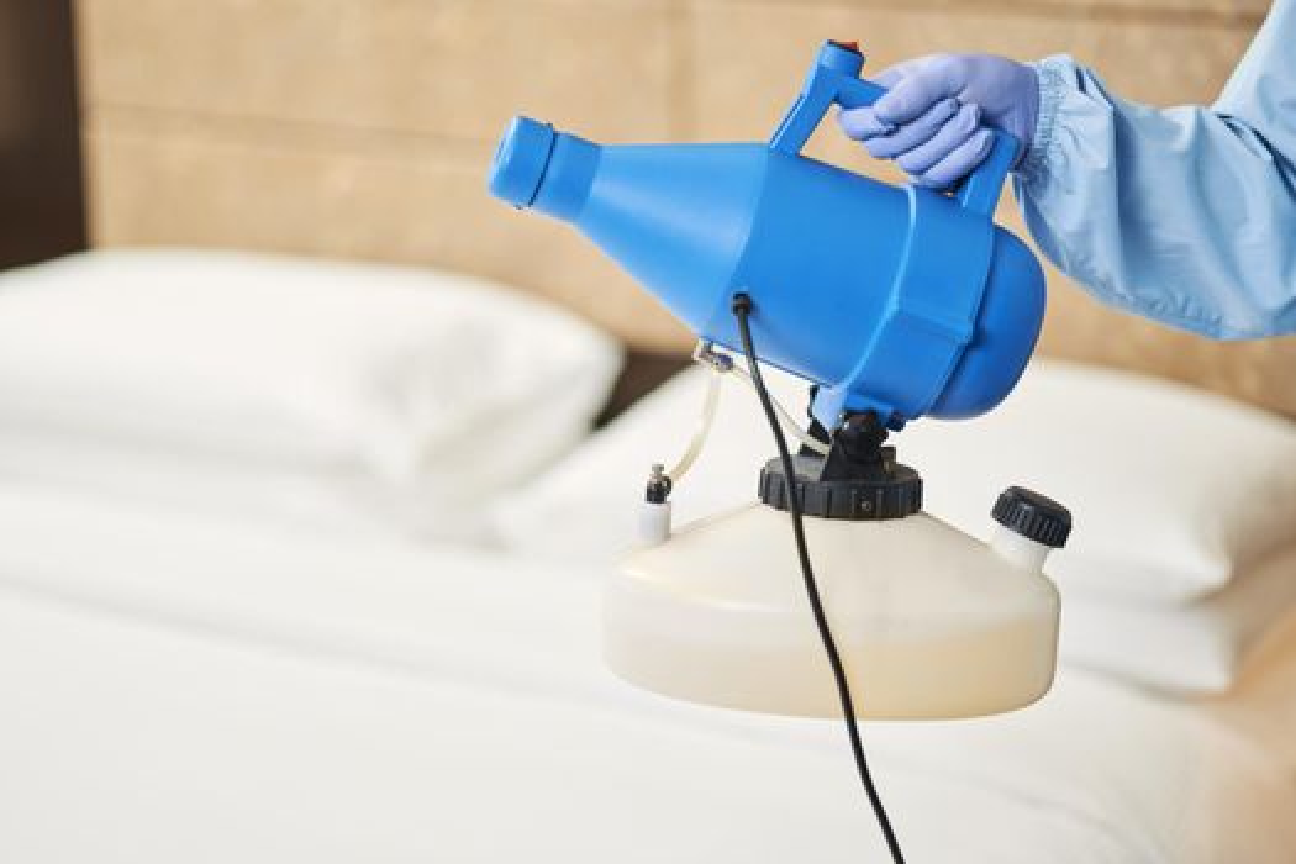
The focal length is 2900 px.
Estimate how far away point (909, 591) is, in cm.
171.4
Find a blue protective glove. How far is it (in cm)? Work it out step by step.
Pixel: (946, 114)
Edge pixels: (850, 137), (1038, 90)
Size in pixels = sqrt((1038 - 850)^2 + (137 - 90)^2) = 194 px
Physical size ≈ 11.8 cm
Depth = focal length * physical size / size in pixels = 2900 * 11.8 / 194 = 176.4 cm
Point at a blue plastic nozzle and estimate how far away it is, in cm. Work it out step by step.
Pixel: (522, 161)
Edge pixels: (512, 203), (531, 119)
Size in pixels = sqrt((531 - 512)^2 + (203 - 119)^2) = 86 px
Physical size ≈ 5.0 cm
Depth = focal length * physical size / size in pixels = 2900 * 5.0 / 86 = 168.6 cm
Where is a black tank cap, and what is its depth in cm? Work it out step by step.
Pixel: (1033, 517)
Edge pixels: (996, 502), (1070, 534)
Size in pixels = sqrt((1070 - 996)^2 + (534 - 502)^2) = 81 px
Physical size ≈ 4.9 cm
Depth = focal length * physical size / size in pixels = 2900 * 4.9 / 81 = 175.4 cm
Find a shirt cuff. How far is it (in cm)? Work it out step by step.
Pixel: (1047, 114)
Edge pixels: (1028, 183), (1060, 55)
Size in pixels = sqrt((1060 - 1028)^2 + (183 - 55)^2) = 132 px
Physical size ≈ 8.6 cm
Depth = focal length * physical size / size in pixels = 2900 * 8.6 / 132 = 188.9 cm
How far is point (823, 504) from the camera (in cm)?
174.1
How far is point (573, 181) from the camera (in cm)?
170.8
